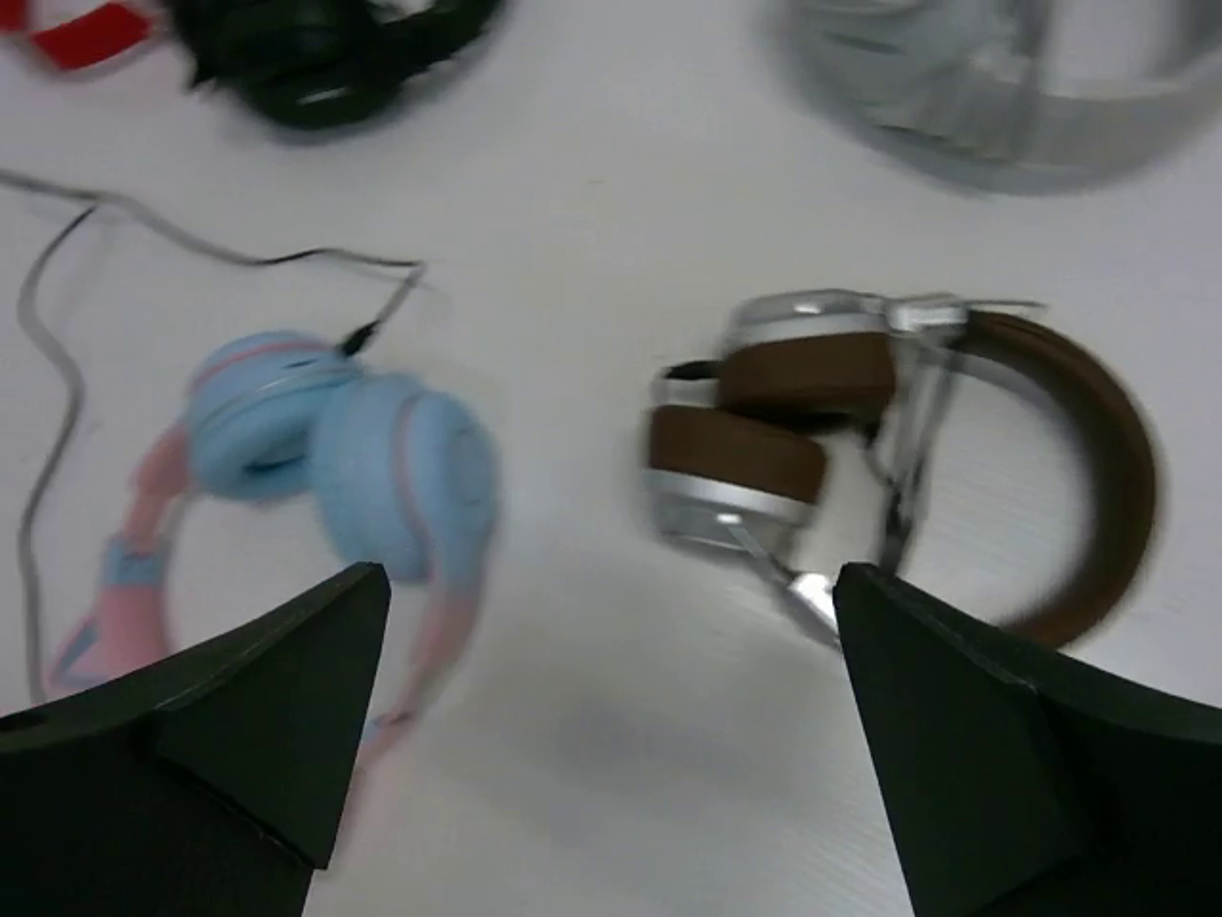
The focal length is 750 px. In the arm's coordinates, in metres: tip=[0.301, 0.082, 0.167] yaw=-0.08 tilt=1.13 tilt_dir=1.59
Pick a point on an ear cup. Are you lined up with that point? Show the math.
Ear cup: at (722, 447)
Spot straight below the gripper: (706, 625)
Gap right in the picture ≈ 0.015 m
Gap up in the picture ≈ 0.057 m
Picture right, in the arm's axes = (cos(yaw), sin(yaw)) = (cos(-0.08), sin(-0.08)) = (0.997, -0.080)
Picture up, in the arm's axes = (-sin(yaw), cos(yaw)) = (0.080, 0.997)
Move = gap right · picture right + gap up · picture up = 0.015 · (0.997, -0.080) + 0.057 · (0.080, 0.997) = (0.020, 0.056) m
Target = tip + move = (0.301, 0.082) + (0.020, 0.056) = (0.321, 0.138) m
Length of the move = √(0.020² + 0.056²) = 0.059 m
Lined up (within 0.02 m)? 0.059 ≥ 0.02, so no
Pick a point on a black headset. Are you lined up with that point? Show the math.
Black headset: at (316, 65)
Spot straight below the gripper: (706, 625)
Gap right in the picture ≈ -0.181 m
Gap up in the picture ≈ 0.277 m
Picture right, in the arm's axes = (cos(yaw), sin(yaw)) = (cos(-0.08), sin(-0.08)) = (0.997, -0.080)
Picture up, in the arm's axes = (-sin(yaw), cos(yaw)) = (0.080, 0.997)
Move = gap right · picture right + gap up · picture up = -0.181 · (0.997, -0.080) + 0.277 · (0.080, 0.997) = (-0.158, 0.291) m
Target = tip + move = (0.301, 0.082) + (-0.158, 0.291) = (0.143, 0.373) m
Length of the move = √((-0.158)² + 0.291²) = 0.331 m
Lined up (within 0.02 m)? 0.331 ≥ 0.02, so no
